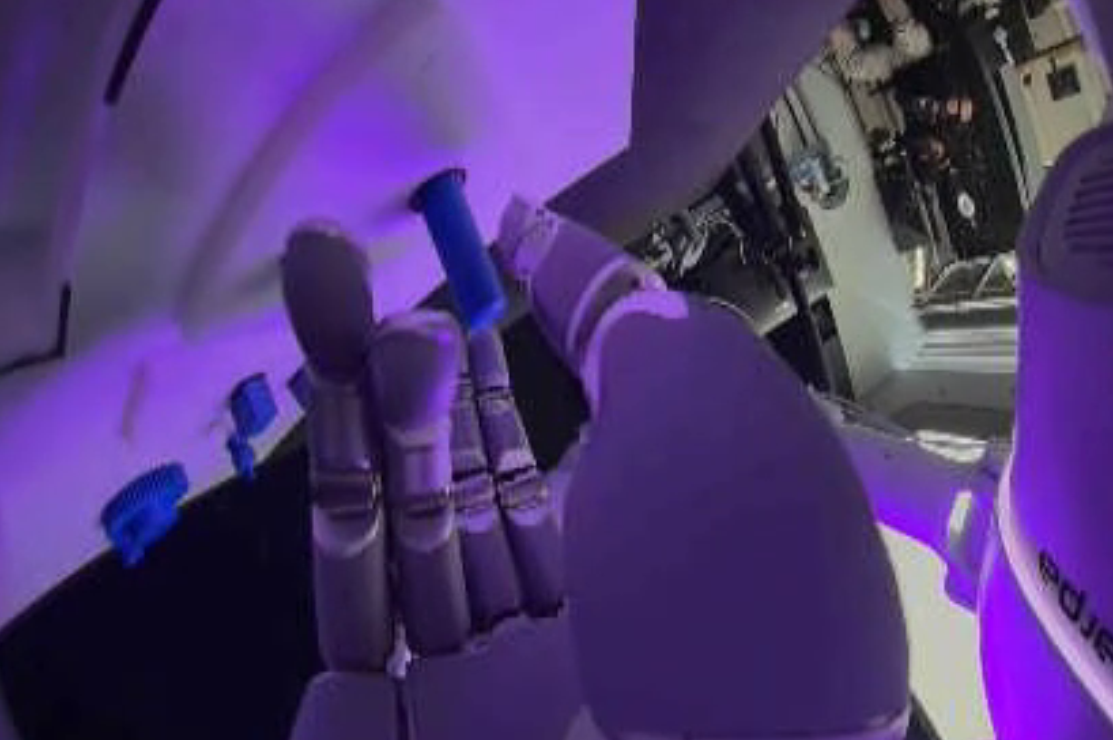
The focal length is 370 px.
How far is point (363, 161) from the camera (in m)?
0.079
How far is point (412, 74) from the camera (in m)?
0.069
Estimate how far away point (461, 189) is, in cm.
11.5
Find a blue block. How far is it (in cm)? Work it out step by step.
Position in the image: (472, 276)
Opposite edges: (434, 177), (483, 324)
Apparent span = √((483 - 434)² + (324 - 177)²) = 155 px
Real span ≈ 4.5 cm
Distance = focal length · real span / apparent span = 370 · 4.5 / 155 = 10.7 cm
